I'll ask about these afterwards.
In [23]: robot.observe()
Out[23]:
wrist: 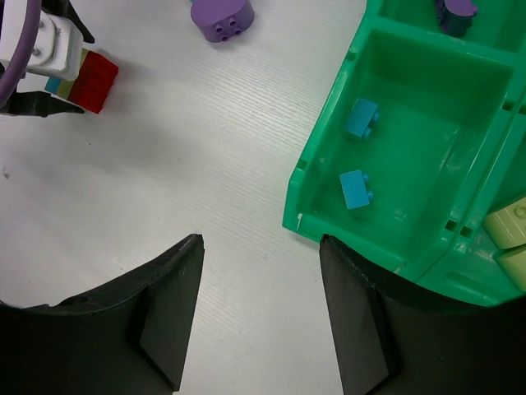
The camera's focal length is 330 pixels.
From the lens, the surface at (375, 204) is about 0.302m away.
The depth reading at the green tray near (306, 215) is 0.277m.
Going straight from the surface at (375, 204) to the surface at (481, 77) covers 0.130m.
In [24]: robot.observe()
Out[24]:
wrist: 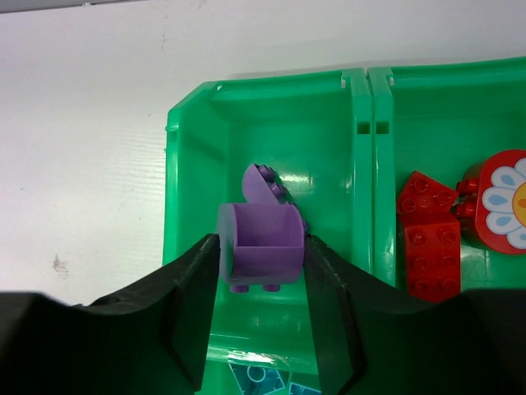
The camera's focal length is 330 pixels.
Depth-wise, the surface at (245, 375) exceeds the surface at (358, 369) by 0.159m.
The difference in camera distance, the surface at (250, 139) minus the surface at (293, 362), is 0.101m.
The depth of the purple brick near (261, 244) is 0.148m.
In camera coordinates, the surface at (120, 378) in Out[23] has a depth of 0.068m.
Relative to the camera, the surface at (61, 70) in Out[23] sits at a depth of 0.237m.
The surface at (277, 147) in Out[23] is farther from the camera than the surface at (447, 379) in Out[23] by 0.284m.
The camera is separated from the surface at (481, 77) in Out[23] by 0.233m.
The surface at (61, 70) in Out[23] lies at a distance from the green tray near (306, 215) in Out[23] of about 0.220m.
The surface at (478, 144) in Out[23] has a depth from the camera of 0.221m.
